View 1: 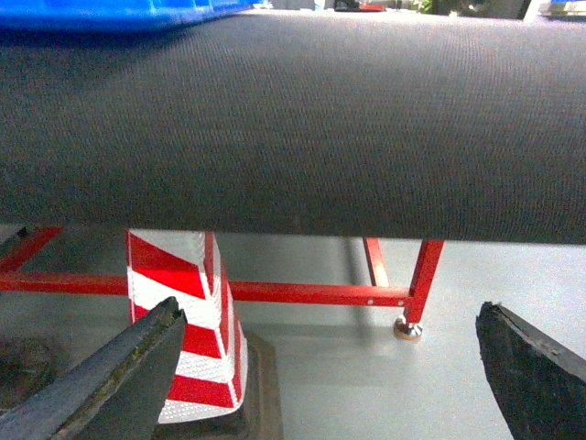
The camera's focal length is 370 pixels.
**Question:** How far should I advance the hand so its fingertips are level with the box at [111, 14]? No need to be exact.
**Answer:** 7 cm

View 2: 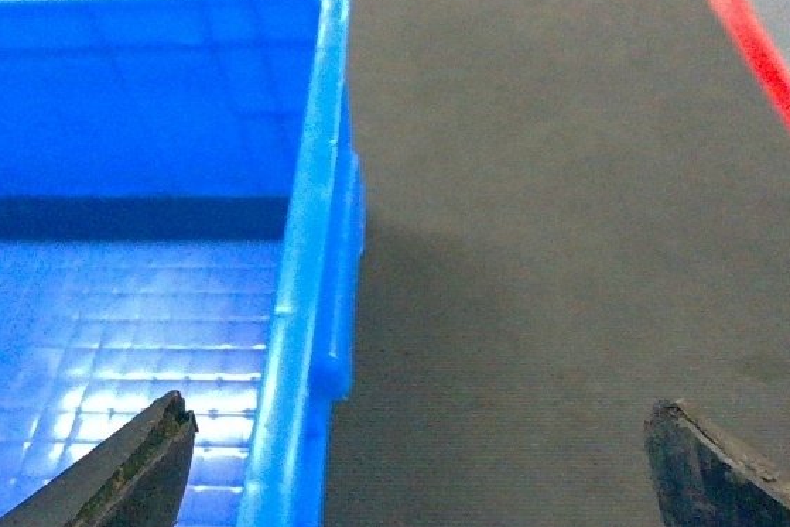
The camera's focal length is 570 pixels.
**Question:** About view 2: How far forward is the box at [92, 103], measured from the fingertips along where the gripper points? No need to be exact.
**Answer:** 28 cm

